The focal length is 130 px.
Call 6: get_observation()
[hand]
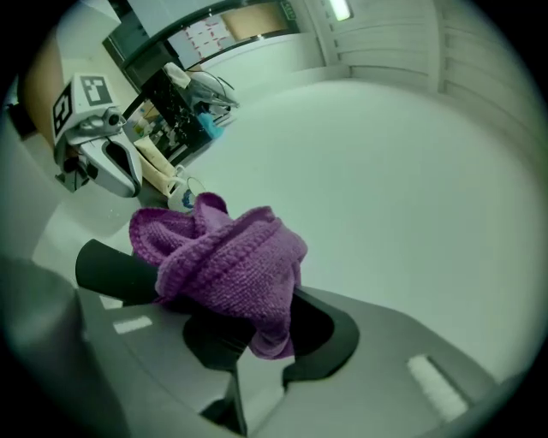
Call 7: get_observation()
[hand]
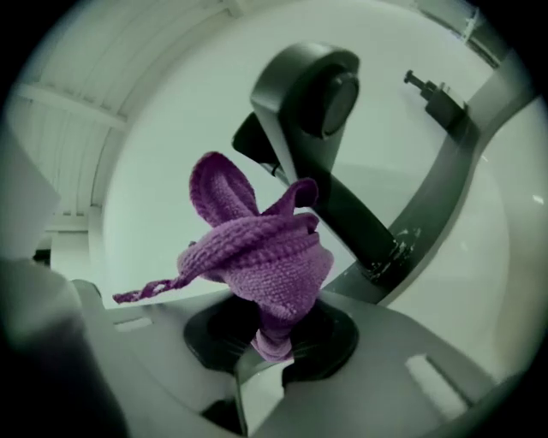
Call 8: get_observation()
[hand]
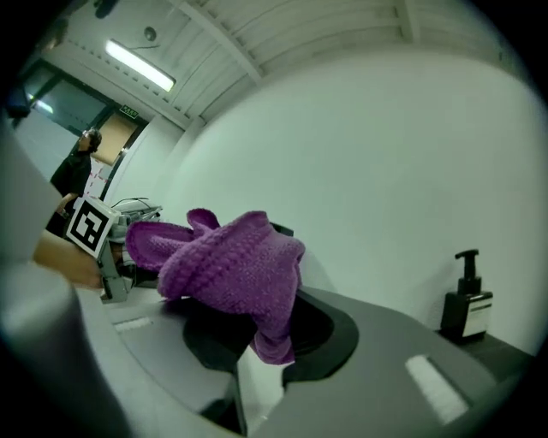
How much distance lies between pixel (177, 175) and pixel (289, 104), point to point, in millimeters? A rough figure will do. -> Somewhere around 1584 millimetres.
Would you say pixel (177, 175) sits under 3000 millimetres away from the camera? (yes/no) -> Yes
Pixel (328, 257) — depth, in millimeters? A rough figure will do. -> 238 millimetres.
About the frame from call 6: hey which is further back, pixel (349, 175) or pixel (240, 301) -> The more distant is pixel (349, 175).
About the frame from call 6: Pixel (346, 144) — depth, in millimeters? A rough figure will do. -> 276 millimetres or so.
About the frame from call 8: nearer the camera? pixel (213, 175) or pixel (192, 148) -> The closer one is pixel (213, 175).
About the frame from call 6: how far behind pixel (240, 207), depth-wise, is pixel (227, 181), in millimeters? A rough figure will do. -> 85 millimetres, approximately.
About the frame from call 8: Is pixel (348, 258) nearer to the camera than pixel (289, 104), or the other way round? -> Pixel (348, 258) is closer.
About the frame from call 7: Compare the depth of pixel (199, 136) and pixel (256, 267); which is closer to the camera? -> The closer one is pixel (256, 267).
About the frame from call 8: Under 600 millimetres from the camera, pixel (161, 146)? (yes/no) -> No
